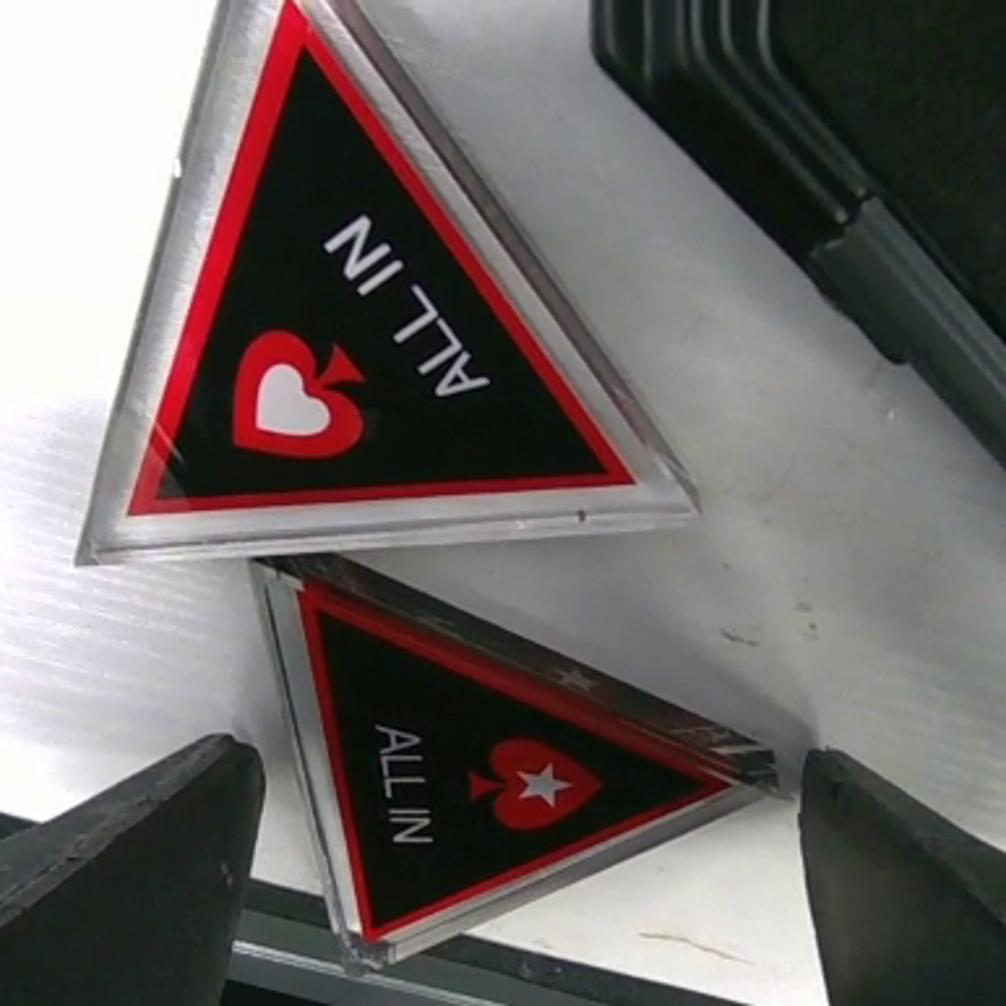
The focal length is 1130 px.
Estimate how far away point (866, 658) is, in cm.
14.2
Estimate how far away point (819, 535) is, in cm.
13.3
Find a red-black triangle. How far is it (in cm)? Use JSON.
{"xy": [363, 389], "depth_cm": 12.0}
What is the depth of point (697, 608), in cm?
13.9
